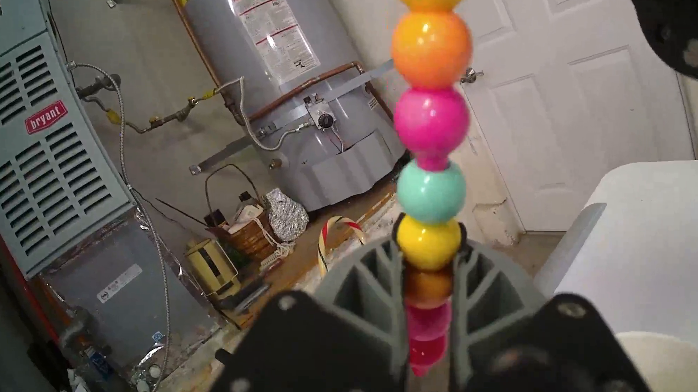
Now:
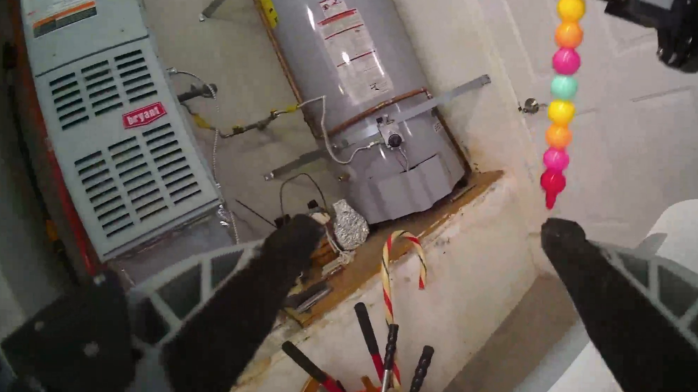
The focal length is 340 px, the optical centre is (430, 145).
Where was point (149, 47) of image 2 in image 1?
[48, 42]
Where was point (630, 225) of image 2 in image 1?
[576, 191]
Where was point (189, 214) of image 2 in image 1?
[103, 221]
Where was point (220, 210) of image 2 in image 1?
[138, 213]
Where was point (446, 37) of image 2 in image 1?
[376, 6]
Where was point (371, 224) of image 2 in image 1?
[311, 212]
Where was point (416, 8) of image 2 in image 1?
out of view
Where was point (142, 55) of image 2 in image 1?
[41, 51]
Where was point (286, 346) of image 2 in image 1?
[219, 353]
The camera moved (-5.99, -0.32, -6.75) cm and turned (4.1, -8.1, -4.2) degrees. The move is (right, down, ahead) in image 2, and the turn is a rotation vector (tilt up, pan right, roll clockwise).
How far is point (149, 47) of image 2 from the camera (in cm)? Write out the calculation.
Match in image 1: (48, 42)
Lens distortion: too large to triangulate
Estimated depth ≈ 83.1 cm
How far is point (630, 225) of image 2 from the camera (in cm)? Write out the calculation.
Match in image 1: (576, 191)
Lens distortion: too large to triangulate
Estimated depth ≈ 136.7 cm
